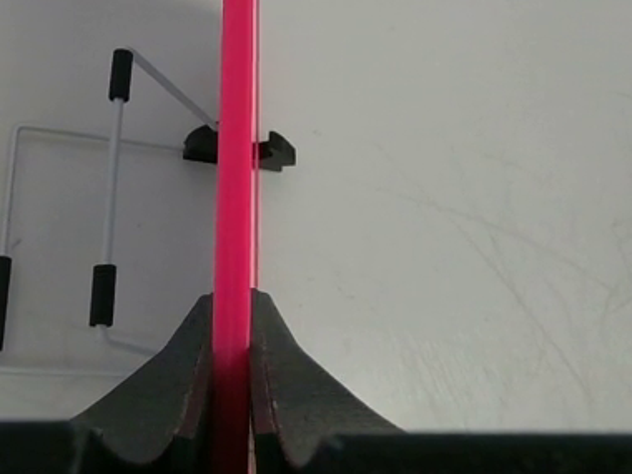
depth reading for the point at (x=19, y=64): 0.411 m.
the point at (x=355, y=168) distance from the point at (x=240, y=378): 0.388 m.
viewer distance to the point at (x=102, y=276): 0.384 m.
